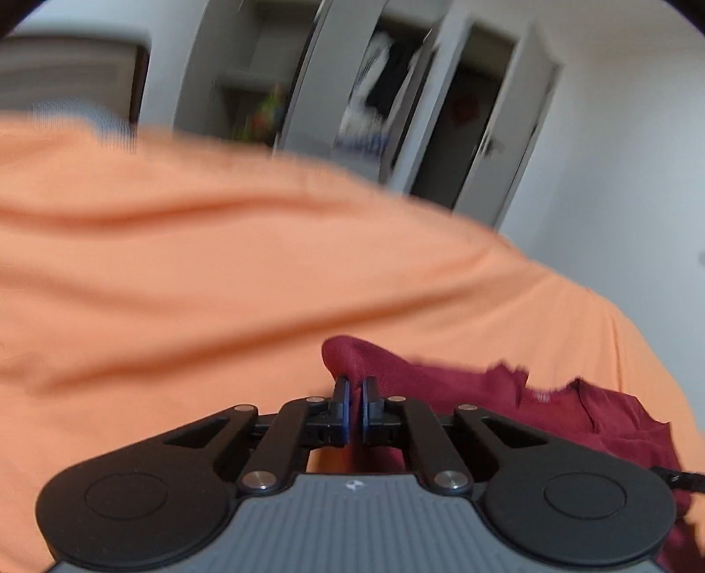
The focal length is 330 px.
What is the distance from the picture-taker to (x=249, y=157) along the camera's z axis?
1275mm

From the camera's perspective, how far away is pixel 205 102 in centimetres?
218.0

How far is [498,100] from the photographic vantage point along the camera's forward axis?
64.66 inches

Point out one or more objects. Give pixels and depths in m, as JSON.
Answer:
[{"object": "orange bedspread", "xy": [220, 282], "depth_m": 0.269}]

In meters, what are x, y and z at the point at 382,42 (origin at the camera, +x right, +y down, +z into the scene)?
(0.212, -2.129, 2.081)

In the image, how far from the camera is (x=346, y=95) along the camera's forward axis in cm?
217.7

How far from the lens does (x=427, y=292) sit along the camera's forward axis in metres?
0.362

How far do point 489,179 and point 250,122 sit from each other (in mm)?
2014

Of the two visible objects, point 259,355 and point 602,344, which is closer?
point 259,355

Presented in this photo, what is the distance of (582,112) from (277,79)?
2704 mm

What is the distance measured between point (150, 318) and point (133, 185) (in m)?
0.286

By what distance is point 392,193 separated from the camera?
2.539 meters

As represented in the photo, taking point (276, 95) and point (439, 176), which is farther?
point (439, 176)

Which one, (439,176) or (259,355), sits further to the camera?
(439,176)

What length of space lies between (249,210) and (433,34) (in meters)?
2.529

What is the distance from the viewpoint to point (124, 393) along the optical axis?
15.8 centimetres

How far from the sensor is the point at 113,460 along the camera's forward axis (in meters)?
0.059

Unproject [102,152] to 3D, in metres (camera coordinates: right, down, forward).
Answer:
(-0.473, -0.275, 0.422)
